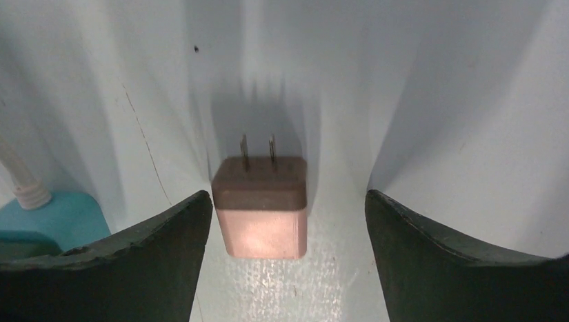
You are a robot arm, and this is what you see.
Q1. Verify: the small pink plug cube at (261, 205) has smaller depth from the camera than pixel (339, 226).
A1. yep

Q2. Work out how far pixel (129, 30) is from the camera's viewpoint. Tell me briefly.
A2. The picture puts pixel (129, 30) at a depth of 12.3 centimetres.

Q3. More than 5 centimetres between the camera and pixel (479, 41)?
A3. yep

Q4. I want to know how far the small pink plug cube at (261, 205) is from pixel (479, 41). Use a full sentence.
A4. The straight-line distance between the small pink plug cube at (261, 205) and pixel (479, 41) is 10.9 centimetres.

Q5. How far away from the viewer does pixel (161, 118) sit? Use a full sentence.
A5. The estimated depth of pixel (161, 118) from the camera is 14.1 centimetres.

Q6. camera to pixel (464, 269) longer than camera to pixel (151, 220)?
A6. nope

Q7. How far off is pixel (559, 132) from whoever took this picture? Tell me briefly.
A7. The z-distance from the camera to pixel (559, 132) is 12.6 centimetres.

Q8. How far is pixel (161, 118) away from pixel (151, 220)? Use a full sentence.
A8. The segment joining pixel (161, 118) and pixel (151, 220) has a length of 5.7 centimetres.

